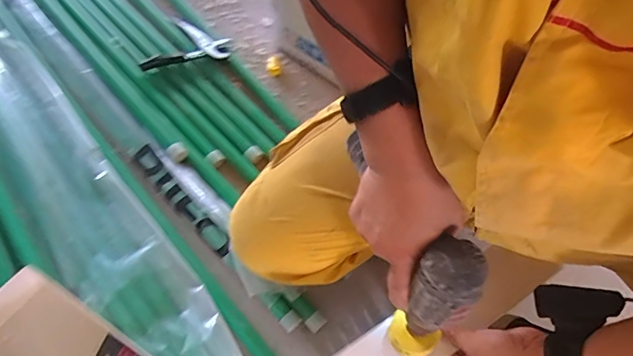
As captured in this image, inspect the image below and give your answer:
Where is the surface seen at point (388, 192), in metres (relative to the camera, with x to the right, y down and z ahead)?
(0.060, 0.013, 0.369)

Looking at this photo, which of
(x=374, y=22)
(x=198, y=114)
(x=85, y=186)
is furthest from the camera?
(x=198, y=114)

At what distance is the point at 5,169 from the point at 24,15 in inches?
13.08

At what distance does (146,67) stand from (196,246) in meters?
0.36

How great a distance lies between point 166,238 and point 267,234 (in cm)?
18.9

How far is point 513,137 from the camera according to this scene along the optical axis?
0.820 ft

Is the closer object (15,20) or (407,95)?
(407,95)

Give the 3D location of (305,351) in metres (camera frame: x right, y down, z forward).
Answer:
(-0.017, 0.252, 0.619)

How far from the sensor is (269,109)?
0.82 metres

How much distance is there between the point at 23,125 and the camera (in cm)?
74.5

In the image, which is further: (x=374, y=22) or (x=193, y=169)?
(x=193, y=169)

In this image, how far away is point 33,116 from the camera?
2.481 ft

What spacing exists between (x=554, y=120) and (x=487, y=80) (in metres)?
0.04

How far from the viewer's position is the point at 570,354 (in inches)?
15.82

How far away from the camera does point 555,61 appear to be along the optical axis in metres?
0.22

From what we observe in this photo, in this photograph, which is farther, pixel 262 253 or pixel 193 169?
pixel 193 169

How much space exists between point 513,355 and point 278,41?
0.70 m

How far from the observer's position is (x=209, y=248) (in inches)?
26.16

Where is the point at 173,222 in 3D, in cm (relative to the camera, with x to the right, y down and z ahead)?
(-22.9, 7.2, 68.3)

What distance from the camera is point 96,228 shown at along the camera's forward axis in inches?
25.56

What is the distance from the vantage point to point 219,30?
2.957 feet

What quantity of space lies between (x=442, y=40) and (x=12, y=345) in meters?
0.61

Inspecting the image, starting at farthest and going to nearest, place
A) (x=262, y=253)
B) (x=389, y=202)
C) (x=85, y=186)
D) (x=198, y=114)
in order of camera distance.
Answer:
1. (x=198, y=114)
2. (x=85, y=186)
3. (x=262, y=253)
4. (x=389, y=202)
